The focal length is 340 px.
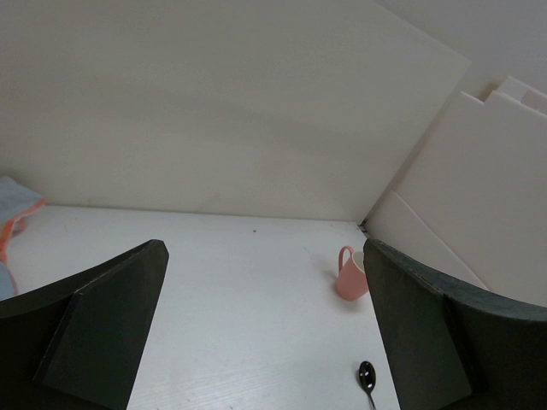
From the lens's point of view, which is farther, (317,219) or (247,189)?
(317,219)

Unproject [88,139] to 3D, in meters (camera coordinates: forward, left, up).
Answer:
(0.596, 0.337, 0.126)

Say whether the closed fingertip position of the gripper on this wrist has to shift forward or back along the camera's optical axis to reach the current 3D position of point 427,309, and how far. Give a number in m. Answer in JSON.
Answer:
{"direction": "back", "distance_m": 0.060}

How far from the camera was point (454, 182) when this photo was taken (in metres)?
0.872

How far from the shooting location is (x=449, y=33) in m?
0.748

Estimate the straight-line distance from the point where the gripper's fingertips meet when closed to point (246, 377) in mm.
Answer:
471

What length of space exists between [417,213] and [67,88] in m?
0.887

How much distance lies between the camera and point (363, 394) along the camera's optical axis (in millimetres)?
606

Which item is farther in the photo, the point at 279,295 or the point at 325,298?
the point at 325,298

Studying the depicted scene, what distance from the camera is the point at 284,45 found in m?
0.614

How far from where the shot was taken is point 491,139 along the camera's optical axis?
796mm

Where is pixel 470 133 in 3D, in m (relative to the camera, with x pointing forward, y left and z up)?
(0.838, -0.492, 0.193)

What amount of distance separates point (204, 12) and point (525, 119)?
2.324 ft

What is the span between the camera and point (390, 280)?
0.117 metres

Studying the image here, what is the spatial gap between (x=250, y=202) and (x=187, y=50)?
15.70 inches

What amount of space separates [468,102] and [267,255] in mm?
643

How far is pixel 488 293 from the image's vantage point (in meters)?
0.085

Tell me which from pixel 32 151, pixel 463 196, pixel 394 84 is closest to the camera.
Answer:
pixel 32 151

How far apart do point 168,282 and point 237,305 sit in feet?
0.443

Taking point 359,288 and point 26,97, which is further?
point 359,288

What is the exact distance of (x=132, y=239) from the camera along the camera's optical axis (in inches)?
26.19

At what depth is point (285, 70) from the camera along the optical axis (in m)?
0.648

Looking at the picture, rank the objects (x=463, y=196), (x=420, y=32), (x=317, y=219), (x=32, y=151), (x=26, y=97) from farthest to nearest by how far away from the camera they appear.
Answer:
(x=317, y=219) → (x=463, y=196) → (x=420, y=32) → (x=32, y=151) → (x=26, y=97)

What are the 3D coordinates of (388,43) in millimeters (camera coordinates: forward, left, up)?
(692, -235, 348)

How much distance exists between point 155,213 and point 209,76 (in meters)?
0.328

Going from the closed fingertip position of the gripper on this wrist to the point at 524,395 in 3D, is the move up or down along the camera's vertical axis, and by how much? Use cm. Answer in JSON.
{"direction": "down", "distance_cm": 1.7}

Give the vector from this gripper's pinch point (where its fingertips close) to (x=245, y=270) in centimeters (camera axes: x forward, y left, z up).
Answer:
(57.6, 6.0, -11.5)
